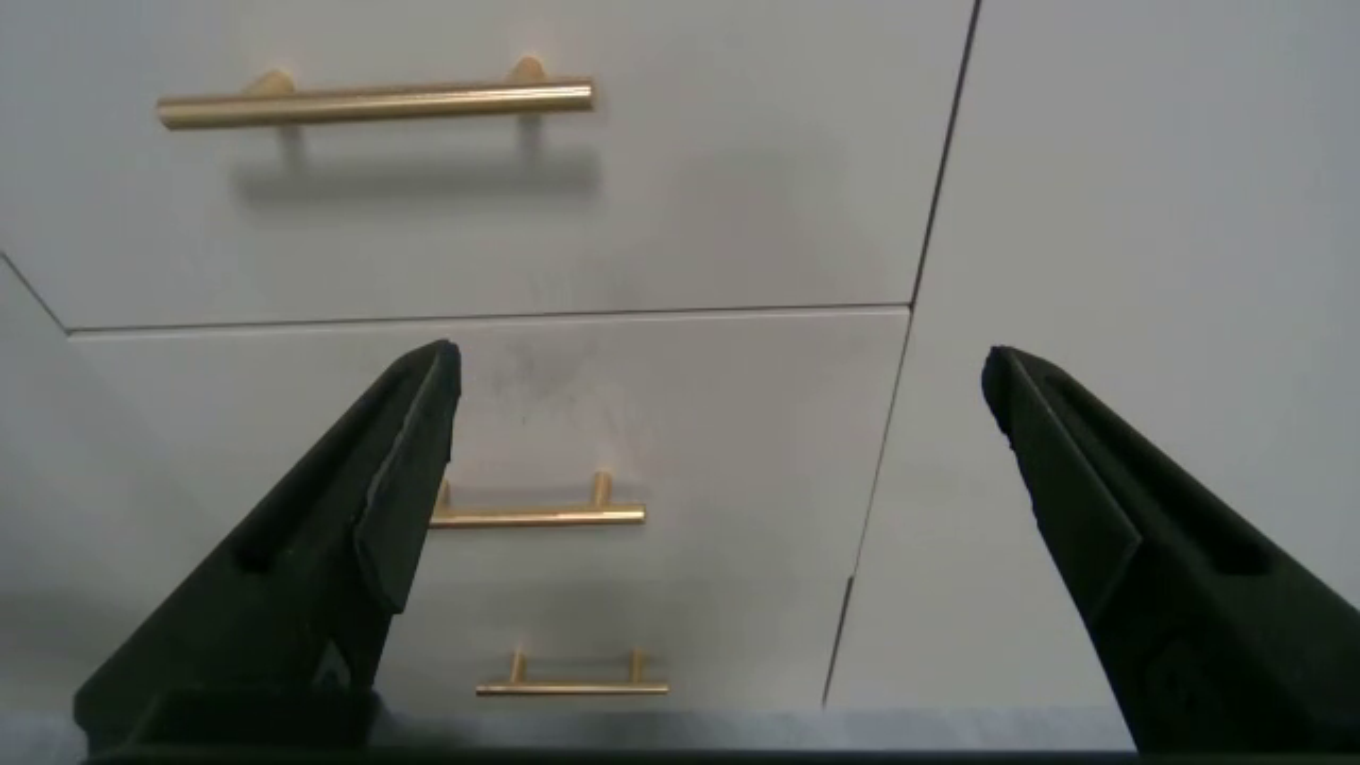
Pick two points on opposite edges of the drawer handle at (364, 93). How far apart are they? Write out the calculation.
Physical span ≈ 14.0 cm
Edge pixels: (157, 103), (590, 83)
Span in the image = √((590 − 157)² + (103 − 83)²) = 433 px
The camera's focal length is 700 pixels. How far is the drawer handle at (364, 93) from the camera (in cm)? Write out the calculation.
Depth = focal length × physical span ÷ span in the image = 700 × 14.0 ÷ 433 = 22.6 cm
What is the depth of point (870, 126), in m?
0.272
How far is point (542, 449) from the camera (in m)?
0.397
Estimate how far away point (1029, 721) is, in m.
0.695
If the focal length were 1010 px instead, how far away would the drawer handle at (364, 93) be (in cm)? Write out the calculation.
Depth = focal length × physical span ÷ span in the image = 1010 × 14.0 ÷ 433 = 32.7 cm
